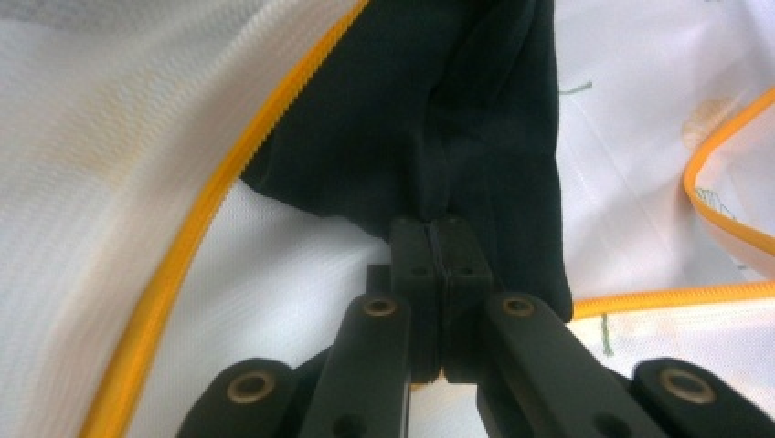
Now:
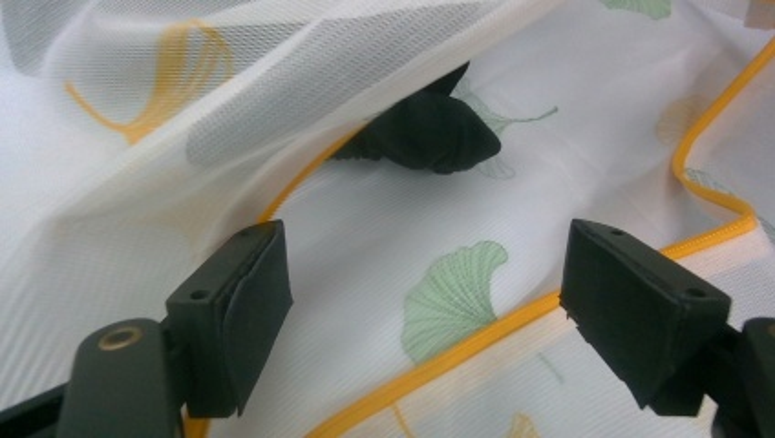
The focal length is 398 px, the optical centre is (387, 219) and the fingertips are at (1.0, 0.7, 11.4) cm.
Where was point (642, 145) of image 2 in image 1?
[665, 147]
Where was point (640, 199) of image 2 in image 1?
[654, 213]
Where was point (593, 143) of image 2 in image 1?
[618, 134]
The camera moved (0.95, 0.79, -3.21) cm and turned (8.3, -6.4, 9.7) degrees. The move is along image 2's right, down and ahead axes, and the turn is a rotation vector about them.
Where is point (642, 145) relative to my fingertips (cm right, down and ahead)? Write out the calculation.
Same point in image 1: (665, 147)
Lens distortion: small
Without the rotation = (665, 147) rotated by (-8.3, 6.4, -9.7) degrees = (716, 149)
Disparity in x = 716 - 642 = 74 px
Pixels from centre = 716 - 387 = 329 px
Depth = (focal length * move right - pixels from centre * move ahead) / disparity = (398 * 0.95 - 329 * (-3.21)) / 74 = (378.1 - (-1056.09)) / 74 = 1434.19 / 74 = 19.4 cm
Right of the camera = (x - centre x) * depth / focal length = (642 - 387) * 19.4 / 398 = 12.4 cm
Down from the camera = (y - centre y) * depth / focal length = (145 - 219) * 19.4 / 398 = -3.6 cm
From the fingertips = (right, down, depth) - fingertips = (12.4, -3.6, 19.4) - (1.0, 0.7, 11.4) = (11.4, -4.3, 8.0) cm
Is that point where the fingertips would close? no
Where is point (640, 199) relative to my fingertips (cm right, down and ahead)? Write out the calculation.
Same point in image 1: (654, 213)
Lens distortion: small
Without the rotation = (654, 213) rotated by (-8.3, 6.4, -9.7) degrees = (723, 220)
Disparity in x = 723 - 640 = 83 px
Pixels from centre = 723 - 387 = 336 px
Depth = (focal length * move right - pixels from centre * move ahead) / disparity = (398 * 0.95 - 336 * (-3.21)) / 83 = (378.1 - (-1078.56)) / 83 = 1456.66 / 83 = 17.6 cm
Right of the camera = (x - centre x) * depth / focal length = (640 - 387) * 17.6 / 398 = 11.2 cm
Down from the camera = (y - centre y) * depth / focal length = (199 - 219) * 17.6 / 398 = -0.9 cm
From the fingertips = (right, down, depth) - fingertips = (11.2, -0.9, 17.6) - (1.0, 0.7, 11.4) = (10.2, -1.6, 6.2) cm
Is that point where the fingertips would close? no
